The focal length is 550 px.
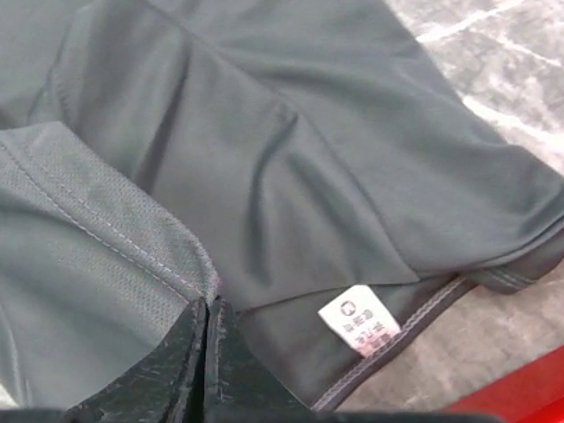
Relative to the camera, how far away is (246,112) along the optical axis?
0.236m

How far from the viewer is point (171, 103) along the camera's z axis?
0.236m

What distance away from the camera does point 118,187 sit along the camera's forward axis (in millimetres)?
176

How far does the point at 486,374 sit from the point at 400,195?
0.330ft

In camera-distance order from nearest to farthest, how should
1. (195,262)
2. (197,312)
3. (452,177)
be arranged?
(197,312), (195,262), (452,177)

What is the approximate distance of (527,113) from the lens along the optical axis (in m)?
0.251

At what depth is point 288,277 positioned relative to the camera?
24.2cm

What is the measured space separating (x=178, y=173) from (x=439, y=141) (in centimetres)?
10.9

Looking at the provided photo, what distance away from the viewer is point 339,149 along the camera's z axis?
0.749ft

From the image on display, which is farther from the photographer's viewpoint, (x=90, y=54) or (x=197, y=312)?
(x=90, y=54)

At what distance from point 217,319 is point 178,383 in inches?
1.54

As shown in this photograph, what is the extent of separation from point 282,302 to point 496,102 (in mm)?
128

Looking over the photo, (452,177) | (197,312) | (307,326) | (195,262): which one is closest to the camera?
(197,312)

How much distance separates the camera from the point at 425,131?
0.720 ft

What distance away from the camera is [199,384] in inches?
3.54

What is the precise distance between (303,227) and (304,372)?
68 mm

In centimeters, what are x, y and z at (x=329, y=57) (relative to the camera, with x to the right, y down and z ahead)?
(1.9, -6.3, 23.2)

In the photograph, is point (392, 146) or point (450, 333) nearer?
point (392, 146)

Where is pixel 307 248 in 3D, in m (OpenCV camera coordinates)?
(0.011, 0.016, 0.241)

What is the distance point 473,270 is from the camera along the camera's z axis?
0.225 meters

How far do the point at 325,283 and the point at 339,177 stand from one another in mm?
51

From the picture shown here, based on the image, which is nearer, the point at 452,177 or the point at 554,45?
the point at 452,177

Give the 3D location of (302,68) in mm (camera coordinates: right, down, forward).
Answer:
(8, -58, 229)
